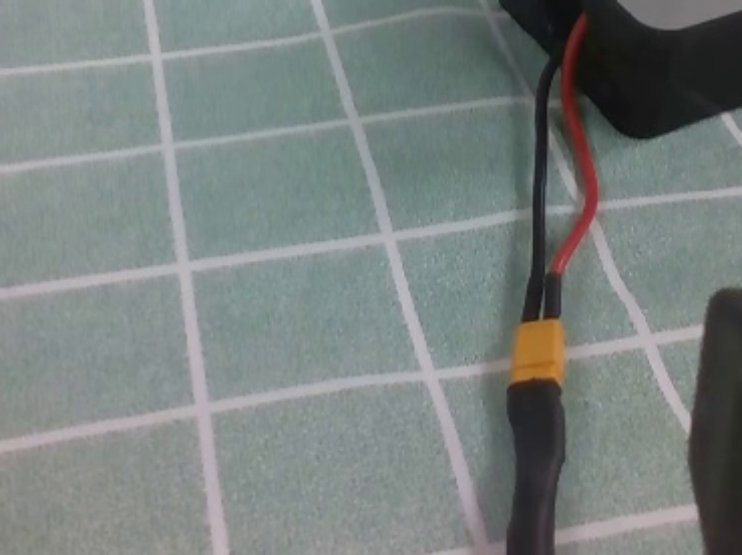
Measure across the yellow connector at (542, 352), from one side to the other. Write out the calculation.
Actual span: about 1.0 cm
Edges: (513, 352), (564, 352)
Span in pixels = 564 - 513 = 51 px
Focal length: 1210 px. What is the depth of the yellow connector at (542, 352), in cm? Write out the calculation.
Distance from the camera = focal length * actual span / span in pixels = 1210 * 1.0 / 51 = 23.7 cm
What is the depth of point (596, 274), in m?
0.276
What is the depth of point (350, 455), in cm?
24.2
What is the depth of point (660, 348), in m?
0.260
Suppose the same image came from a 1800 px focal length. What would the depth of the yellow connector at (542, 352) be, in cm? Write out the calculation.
Distance from the camera = focal length * actual span / span in pixels = 1800 * 1.0 / 51 = 35.3 cm
